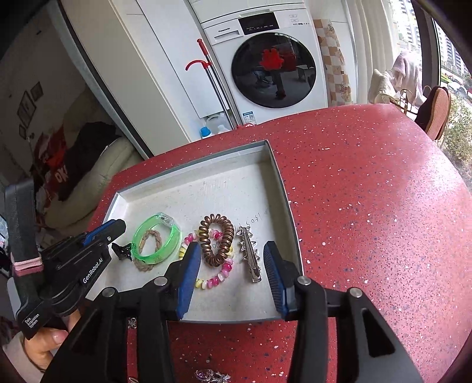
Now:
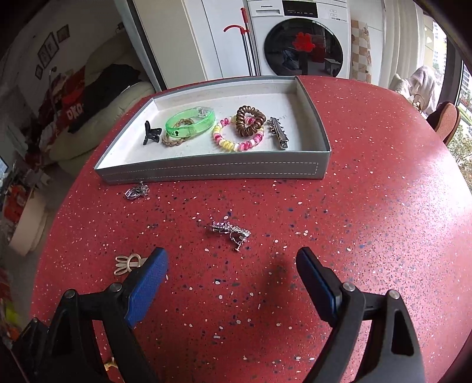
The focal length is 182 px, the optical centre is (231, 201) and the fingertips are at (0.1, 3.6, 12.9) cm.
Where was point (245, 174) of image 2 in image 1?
[220, 321]
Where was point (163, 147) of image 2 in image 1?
[137, 270]
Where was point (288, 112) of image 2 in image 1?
[261, 200]
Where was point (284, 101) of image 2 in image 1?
[256, 179]
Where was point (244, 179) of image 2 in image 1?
[219, 324]
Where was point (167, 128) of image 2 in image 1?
[133, 252]
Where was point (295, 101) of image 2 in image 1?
[269, 175]
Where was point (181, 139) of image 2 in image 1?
[150, 265]
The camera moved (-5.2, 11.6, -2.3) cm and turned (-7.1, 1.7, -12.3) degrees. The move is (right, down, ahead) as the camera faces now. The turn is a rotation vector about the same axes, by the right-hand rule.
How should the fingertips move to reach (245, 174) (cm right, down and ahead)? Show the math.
In image 1: (220, 321)
Lens distortion: too large to triangulate
Depth by eye ≈ 17.5 cm
Right of the camera = (x − centre x) × depth / focal length = (245 − 231) × 17.5 / 182 = 1.3 cm
Down from the camera = (y − centre y) × depth / focal length = (174 − 201) × 17.5 / 182 = -2.6 cm
Offset = (right, down, depth) − fingertips = (1.3, -2.6, 17.5) − (0.1, 3.6, 12.9) = (1.2, -6.2, 4.6) cm
Is that point where the fingertips would close? no
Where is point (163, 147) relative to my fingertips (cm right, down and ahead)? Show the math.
In image 1: (137, 270)
Lens distortion: too large to triangulate
Depth by eye ≈ 24.1 cm
Right of the camera ≈ -9.7 cm
Down from the camera ≈ -7.7 cm
Offset = (right, down, depth) − fingertips = (-9.7, -7.7, 24.1) − (0.1, 3.6, 12.9) = (-9.8, -11.3, 11.2) cm
Is that point where the fingertips would close? no
